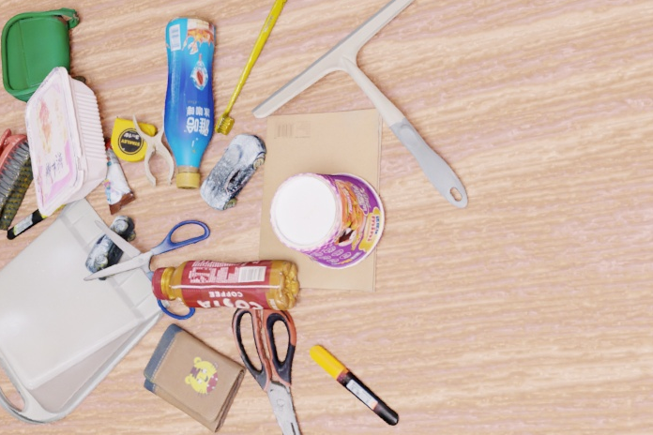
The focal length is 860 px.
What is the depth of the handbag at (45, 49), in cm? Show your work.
Endpoints: (27, 12), (27, 101)
Real size: about 12.8 cm
Size in pixels = 101 - 12 = 89 px
Distance = focal length * real size / size in pixels = 860 * 12.8 / 89 = 123.7 cm
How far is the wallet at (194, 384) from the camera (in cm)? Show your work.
Endpoints: (153, 352), (232, 401)
Real size: about 11.4 cm
Size in pixels = sqrt((232 - 153)^2 + (401 - 352)^2) = 93 px
Distance = focal length * real size / size in pixels = 860 * 11.4 / 93 = 105.4 cm
